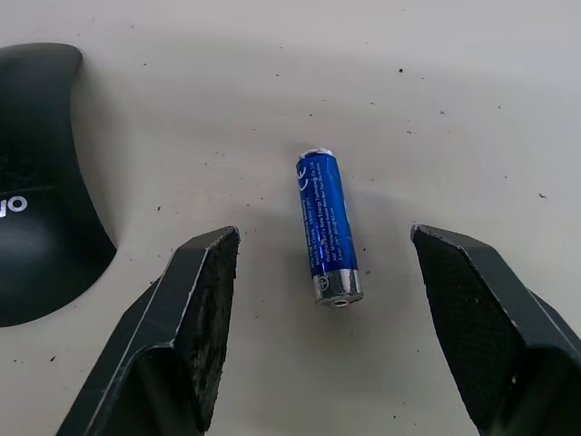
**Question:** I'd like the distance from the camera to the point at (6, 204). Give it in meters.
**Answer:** 0.104

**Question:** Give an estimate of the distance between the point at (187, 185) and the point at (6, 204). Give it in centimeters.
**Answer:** 5.3

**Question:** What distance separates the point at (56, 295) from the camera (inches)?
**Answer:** 4.2

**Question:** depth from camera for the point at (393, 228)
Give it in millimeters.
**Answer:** 118

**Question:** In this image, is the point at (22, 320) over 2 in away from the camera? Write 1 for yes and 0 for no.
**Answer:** 1

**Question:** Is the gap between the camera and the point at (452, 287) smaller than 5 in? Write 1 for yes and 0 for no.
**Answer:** 1

